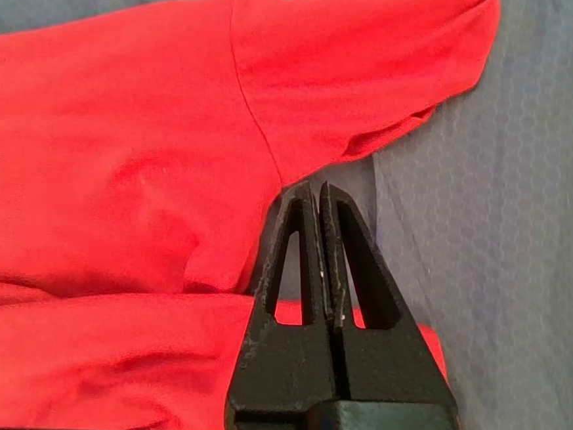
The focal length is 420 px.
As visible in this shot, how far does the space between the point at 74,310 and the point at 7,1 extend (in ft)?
0.699

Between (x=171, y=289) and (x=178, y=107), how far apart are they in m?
0.101

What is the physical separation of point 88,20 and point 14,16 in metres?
0.067

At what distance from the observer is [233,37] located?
0.220 m

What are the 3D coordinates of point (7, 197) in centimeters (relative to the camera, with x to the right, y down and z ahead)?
(-15.9, -1.0, 23.7)

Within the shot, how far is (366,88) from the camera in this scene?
0.743ft

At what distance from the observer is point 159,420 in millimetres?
192

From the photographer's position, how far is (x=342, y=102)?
0.221 metres

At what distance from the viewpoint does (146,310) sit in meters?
0.200

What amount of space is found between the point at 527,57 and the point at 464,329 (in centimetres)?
15.7

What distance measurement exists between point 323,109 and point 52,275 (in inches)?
6.89

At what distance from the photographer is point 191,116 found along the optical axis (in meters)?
0.239

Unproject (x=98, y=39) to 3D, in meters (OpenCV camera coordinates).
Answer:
(-0.108, -0.101, 0.240)

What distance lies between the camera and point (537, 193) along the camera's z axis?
0.754 feet

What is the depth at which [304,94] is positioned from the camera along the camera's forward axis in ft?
0.728

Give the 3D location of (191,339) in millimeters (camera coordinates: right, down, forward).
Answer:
(-44, 58, 196)

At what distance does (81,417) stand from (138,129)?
14.7 cm

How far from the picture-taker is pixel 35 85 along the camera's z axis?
0.773 ft
